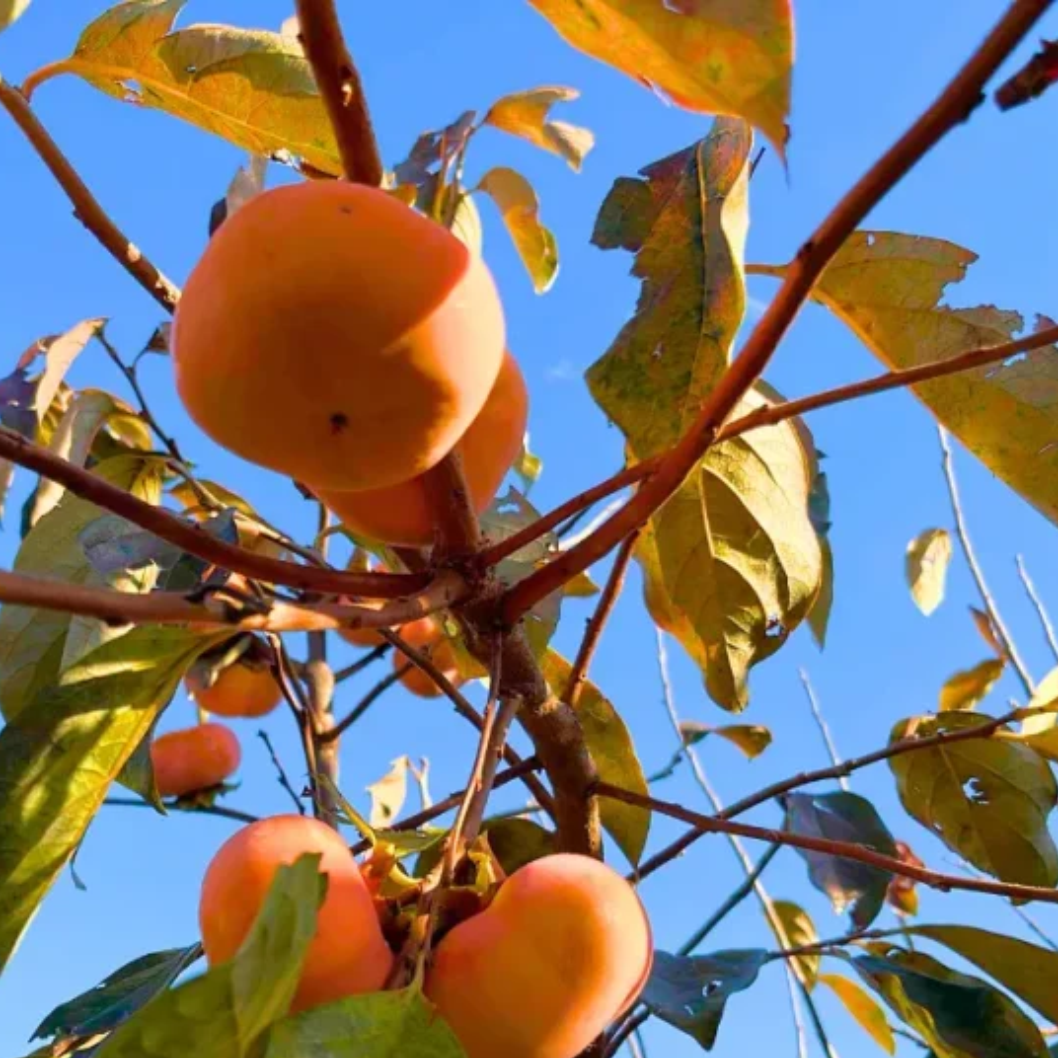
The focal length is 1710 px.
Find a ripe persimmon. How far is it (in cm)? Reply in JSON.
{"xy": [334, 336], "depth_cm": 33.7}
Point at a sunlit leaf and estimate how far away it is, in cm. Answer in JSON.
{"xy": [40, 798], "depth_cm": 43.5}
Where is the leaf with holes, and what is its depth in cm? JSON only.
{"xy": [987, 399], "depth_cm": 46.3}
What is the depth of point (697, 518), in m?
0.497
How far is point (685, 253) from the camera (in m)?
0.416
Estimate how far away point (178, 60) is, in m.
0.479
